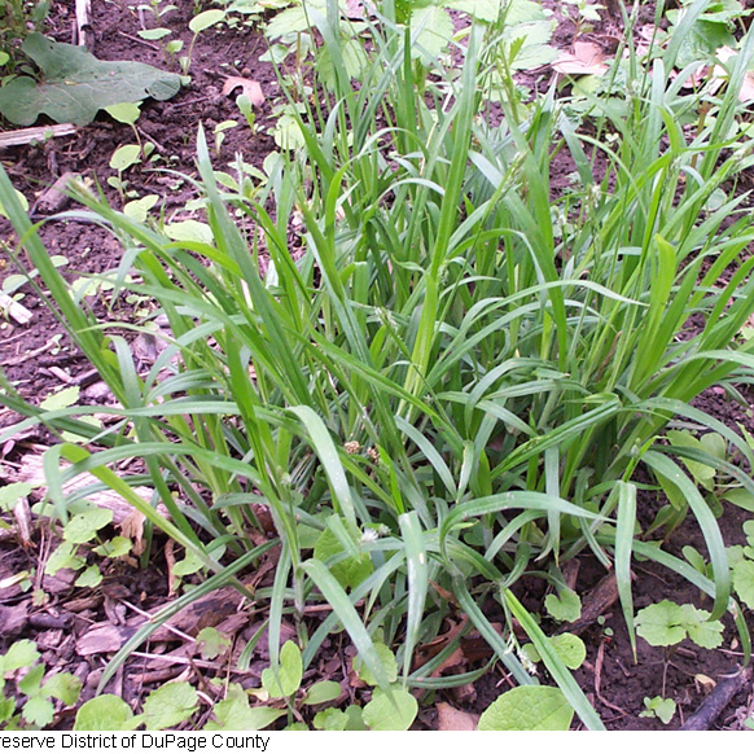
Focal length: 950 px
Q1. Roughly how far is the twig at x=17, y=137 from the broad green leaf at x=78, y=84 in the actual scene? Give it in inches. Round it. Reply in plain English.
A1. 3 inches or so.

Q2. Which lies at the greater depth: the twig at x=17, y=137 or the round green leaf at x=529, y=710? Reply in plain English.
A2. It would be the twig.

